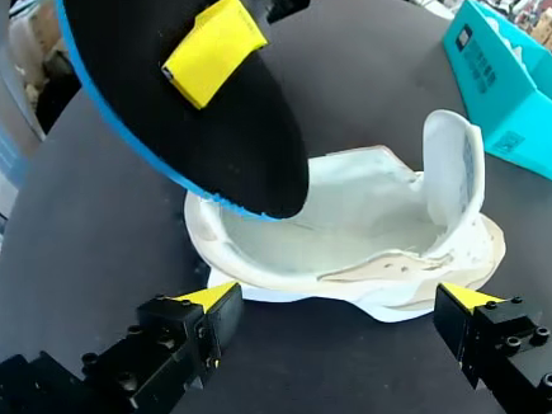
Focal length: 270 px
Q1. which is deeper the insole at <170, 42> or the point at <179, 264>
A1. point at <179, 264>

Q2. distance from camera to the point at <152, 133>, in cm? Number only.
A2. 6.9

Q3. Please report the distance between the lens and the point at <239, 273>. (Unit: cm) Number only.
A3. 15.1

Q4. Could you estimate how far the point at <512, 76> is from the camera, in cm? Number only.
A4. 22.6

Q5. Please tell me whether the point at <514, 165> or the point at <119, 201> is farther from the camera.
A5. point at <514, 165>

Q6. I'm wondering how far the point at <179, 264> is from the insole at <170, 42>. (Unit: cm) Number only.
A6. 19.5

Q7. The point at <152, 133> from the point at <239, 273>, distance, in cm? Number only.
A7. 10.1

